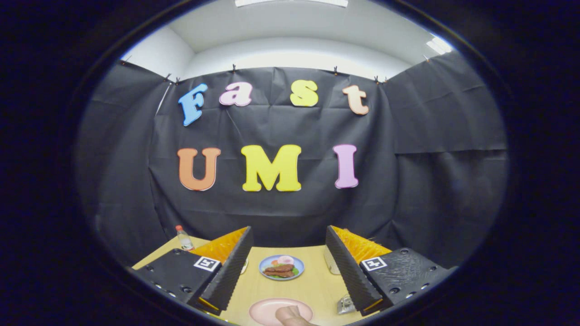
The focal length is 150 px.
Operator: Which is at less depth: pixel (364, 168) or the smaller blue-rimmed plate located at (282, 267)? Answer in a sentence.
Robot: Pretty sure it's the smaller blue-rimmed plate located at (282, 267).
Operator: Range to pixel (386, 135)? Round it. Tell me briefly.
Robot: About 88 centimeters.
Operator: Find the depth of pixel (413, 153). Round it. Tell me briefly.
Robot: 69 centimeters from the camera.
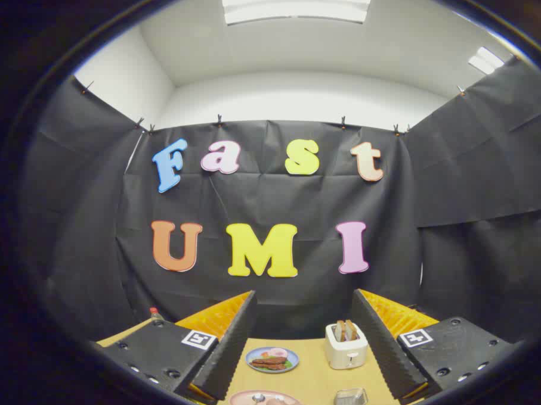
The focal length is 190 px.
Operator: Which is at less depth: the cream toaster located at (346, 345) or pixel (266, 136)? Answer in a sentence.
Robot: Pretty sure it's the cream toaster located at (346, 345).
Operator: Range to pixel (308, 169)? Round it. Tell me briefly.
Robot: About 104 centimeters.
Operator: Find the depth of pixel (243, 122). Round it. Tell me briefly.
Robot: 117 centimeters from the camera.
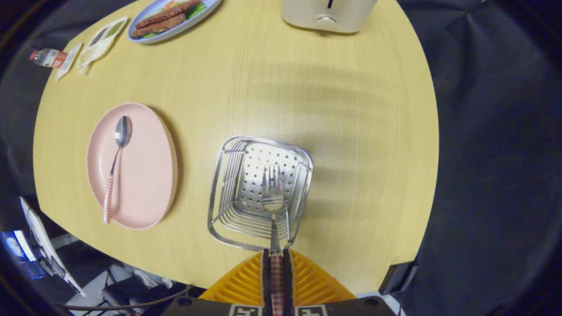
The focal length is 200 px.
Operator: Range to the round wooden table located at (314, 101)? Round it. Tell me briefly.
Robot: About 25 centimeters.
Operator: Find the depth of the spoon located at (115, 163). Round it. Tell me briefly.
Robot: 25 centimeters from the camera.
